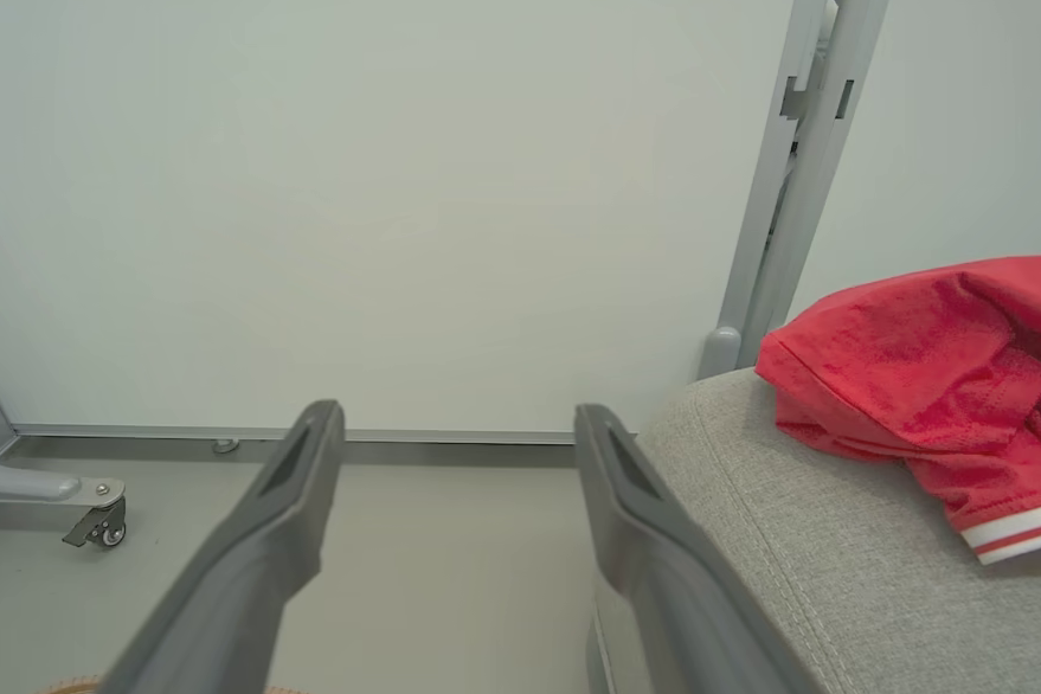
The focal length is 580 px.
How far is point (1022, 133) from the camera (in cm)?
54.6
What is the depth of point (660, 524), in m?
0.078
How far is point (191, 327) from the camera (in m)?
0.717
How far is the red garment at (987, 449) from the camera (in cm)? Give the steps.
True size ≈ 12.8 cm
Endpoints: (965, 264), (1000, 559)
Size in pixels = sqrt((1000 - 965)^2 + (559 - 264)^2) = 297 px
Depth = focal length * true size / size in pixels = 580 * 12.8 / 297 = 25.0 cm
